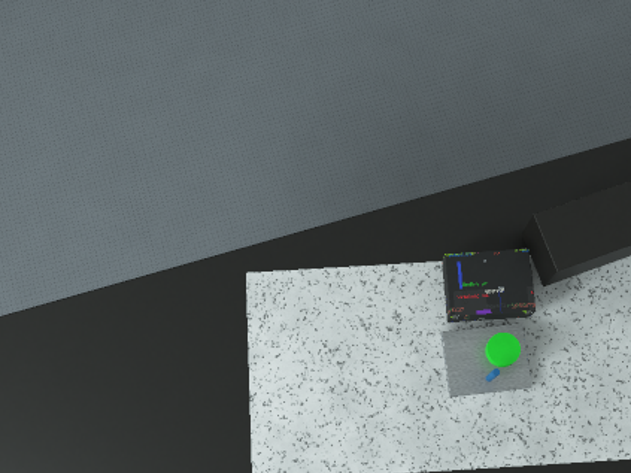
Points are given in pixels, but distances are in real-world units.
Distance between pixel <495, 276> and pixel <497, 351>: 3.5 inches
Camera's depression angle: 74°
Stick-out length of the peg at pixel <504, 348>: 0.7 inches
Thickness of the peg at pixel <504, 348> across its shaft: 1.5 inches
